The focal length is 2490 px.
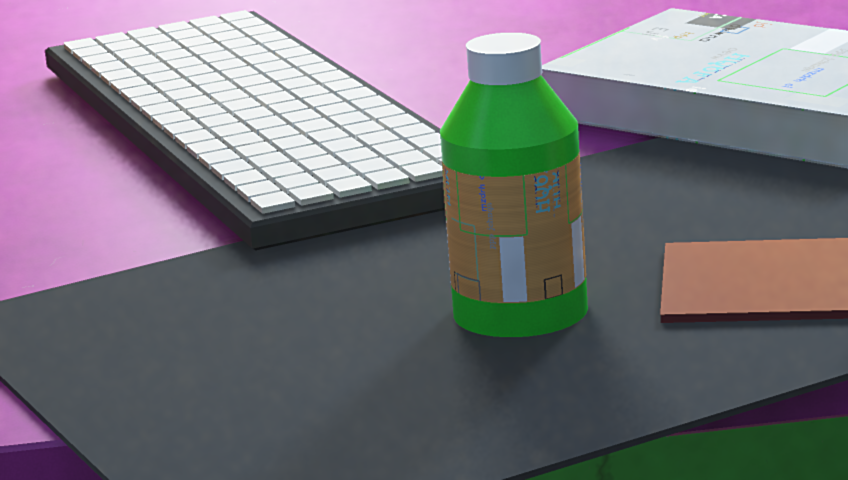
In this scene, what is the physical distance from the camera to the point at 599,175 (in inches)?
47.06

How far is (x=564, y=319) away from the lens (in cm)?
101.8

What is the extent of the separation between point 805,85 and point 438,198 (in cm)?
19.7

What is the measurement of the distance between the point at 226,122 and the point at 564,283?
305mm

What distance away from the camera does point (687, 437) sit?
214.8 cm

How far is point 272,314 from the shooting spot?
1.06m

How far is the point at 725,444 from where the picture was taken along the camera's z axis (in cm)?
215.4

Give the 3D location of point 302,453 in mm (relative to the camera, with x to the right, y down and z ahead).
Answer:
(-45, 79, 924)

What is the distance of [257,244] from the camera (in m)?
1.13

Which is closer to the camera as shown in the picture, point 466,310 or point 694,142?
point 466,310

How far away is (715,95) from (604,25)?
250mm

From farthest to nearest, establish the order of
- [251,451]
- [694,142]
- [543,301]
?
[694,142] > [543,301] > [251,451]

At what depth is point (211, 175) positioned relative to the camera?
1.19 meters

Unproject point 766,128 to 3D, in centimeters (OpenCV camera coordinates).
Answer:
(16.5, -5.4, 120.3)

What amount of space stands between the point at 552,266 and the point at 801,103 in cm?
23.8

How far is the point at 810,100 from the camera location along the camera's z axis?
1195 millimetres

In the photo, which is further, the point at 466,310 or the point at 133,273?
the point at 133,273
